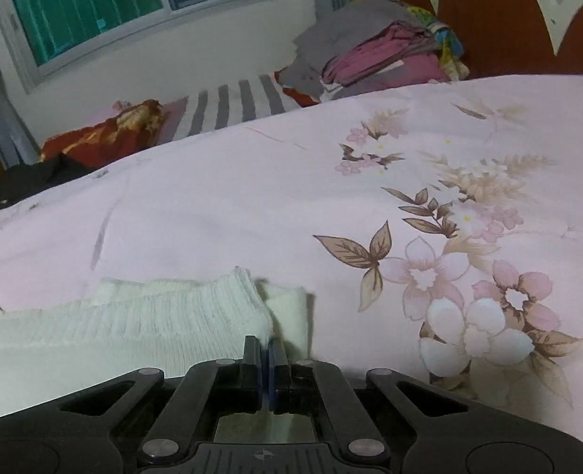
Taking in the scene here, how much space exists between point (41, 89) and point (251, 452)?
207.7 cm

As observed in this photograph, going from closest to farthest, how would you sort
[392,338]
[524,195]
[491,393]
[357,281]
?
[491,393]
[392,338]
[357,281]
[524,195]

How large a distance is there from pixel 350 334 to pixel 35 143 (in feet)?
6.90

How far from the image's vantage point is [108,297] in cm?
20.1

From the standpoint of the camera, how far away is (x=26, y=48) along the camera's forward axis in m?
1.26

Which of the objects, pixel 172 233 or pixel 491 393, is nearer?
pixel 491 393

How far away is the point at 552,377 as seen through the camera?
0.393 ft

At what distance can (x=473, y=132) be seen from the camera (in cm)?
28.4

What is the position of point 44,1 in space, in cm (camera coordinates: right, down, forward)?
(-123.5, -127.9, 116.1)

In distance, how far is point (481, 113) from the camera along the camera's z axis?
1.028 ft

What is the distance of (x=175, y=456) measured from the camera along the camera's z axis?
0.05 meters

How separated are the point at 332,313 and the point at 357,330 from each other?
17 millimetres

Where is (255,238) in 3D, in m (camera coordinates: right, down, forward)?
(-0.024, 0.001, 0.227)

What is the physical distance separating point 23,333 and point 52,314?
0.03m

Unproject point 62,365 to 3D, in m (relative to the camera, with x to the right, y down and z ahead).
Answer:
(-0.129, 0.071, 0.157)

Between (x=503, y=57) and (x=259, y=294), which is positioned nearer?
(x=259, y=294)

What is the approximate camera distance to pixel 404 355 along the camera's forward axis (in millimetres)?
151

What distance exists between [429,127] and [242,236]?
20.6 cm

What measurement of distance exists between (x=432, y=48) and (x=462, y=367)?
118.6 centimetres

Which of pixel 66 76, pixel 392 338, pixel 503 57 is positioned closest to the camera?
pixel 392 338

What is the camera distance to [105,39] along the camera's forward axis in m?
1.38

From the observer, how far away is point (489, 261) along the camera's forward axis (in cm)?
17.8

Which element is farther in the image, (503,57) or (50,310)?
(503,57)
